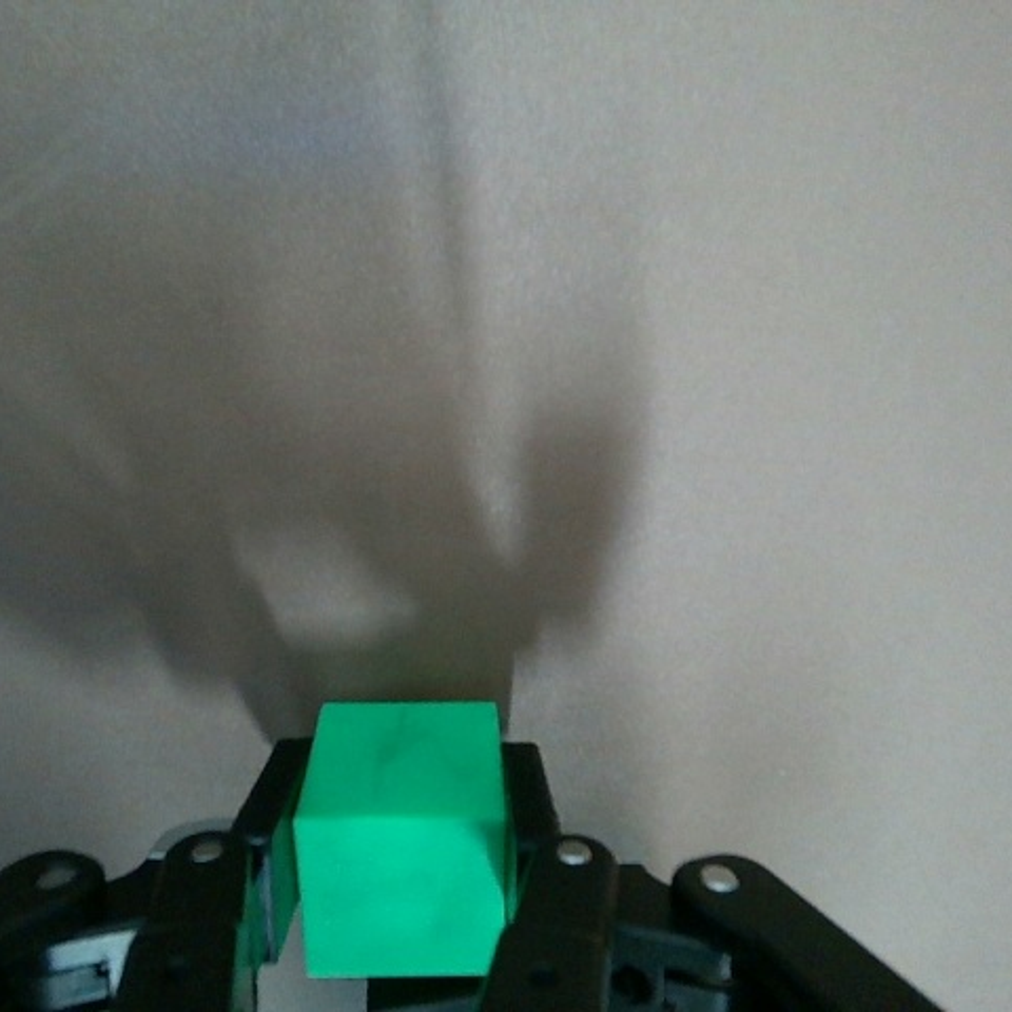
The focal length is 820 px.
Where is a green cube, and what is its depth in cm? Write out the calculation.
Pixel: (399, 821)
Edges: (296, 840), (507, 840)
Size in pixels = 507 − 296 = 211 px
Actual size ≈ 3.4 cm
Depth = focal length × actual size / size in pixels = 820 × 3.4 / 211 = 13.2 cm
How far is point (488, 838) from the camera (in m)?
0.13
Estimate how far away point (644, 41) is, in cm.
12.1
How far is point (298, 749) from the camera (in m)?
0.16
